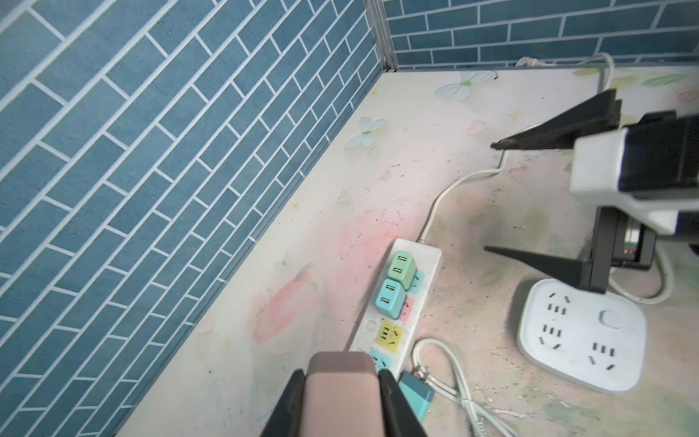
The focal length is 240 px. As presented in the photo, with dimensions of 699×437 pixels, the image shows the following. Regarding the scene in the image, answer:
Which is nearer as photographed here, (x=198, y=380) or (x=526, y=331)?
(x=526, y=331)

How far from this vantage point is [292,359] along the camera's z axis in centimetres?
44.5

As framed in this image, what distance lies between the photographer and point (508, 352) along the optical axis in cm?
31.3

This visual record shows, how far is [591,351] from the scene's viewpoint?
0.852ft

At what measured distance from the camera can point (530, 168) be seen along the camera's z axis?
408 mm

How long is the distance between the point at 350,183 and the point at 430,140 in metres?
0.20

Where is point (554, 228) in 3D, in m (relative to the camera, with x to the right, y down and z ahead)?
(0.311, -0.014, 0.354)

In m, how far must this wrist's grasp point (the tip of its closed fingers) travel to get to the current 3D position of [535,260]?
0.21

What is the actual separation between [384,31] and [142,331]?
951 millimetres

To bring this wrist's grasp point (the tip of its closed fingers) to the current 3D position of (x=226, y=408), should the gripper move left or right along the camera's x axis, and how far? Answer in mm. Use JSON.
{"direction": "left", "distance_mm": 213}

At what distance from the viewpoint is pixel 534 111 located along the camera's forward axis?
45.2cm

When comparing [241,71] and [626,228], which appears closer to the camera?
[626,228]

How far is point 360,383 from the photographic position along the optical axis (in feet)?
0.27

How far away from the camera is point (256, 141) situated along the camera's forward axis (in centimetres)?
57.4

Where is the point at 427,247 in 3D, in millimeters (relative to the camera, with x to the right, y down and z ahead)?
(140, 14, 391)

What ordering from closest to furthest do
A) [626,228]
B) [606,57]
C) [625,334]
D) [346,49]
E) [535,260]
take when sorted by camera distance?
[626,228]
[535,260]
[625,334]
[606,57]
[346,49]

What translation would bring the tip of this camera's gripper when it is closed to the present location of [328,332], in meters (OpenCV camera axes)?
(-0.020, 0.105, 0.343)

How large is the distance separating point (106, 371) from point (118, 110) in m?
0.50

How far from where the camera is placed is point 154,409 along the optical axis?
0.54 m

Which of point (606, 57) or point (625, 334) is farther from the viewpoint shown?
point (606, 57)

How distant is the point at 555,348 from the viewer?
0.896ft

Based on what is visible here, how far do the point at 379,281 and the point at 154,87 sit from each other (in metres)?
0.49

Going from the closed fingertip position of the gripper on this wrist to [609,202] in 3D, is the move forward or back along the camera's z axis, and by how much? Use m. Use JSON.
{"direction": "forward", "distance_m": 0.048}

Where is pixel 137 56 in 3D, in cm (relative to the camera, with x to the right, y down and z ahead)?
(-32.5, -27.3, 39.3)

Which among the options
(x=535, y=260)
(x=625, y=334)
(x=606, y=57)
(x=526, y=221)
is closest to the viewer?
(x=535, y=260)

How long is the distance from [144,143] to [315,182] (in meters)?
0.35

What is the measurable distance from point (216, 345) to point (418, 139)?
61.9 centimetres
